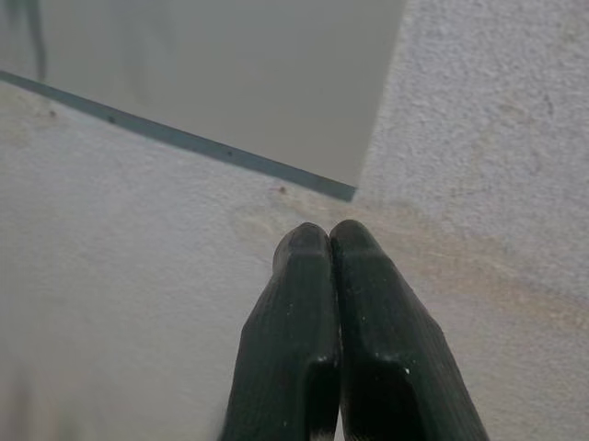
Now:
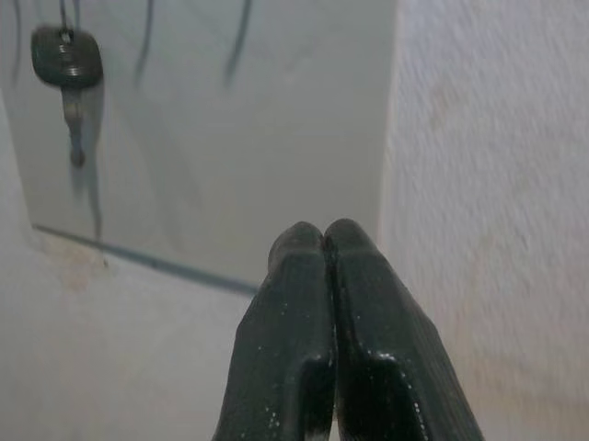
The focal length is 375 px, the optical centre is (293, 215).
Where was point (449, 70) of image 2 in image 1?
out of view
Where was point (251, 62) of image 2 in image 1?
out of view
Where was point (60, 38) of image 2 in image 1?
out of view
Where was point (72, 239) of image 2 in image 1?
[8, 81]
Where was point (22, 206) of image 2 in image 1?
out of view
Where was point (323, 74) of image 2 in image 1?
out of view
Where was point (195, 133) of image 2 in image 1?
out of view
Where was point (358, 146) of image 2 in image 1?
out of view
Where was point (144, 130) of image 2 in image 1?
out of view
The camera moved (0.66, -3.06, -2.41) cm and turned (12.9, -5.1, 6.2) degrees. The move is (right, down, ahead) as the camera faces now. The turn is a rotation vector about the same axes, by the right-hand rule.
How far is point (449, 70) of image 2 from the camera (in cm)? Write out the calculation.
In image 1: out of view, so can't triangulate
Depth ≈ 15.5 cm
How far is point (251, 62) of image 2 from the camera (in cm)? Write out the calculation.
In image 1: out of view, so can't triangulate
Depth ≈ 19.2 cm
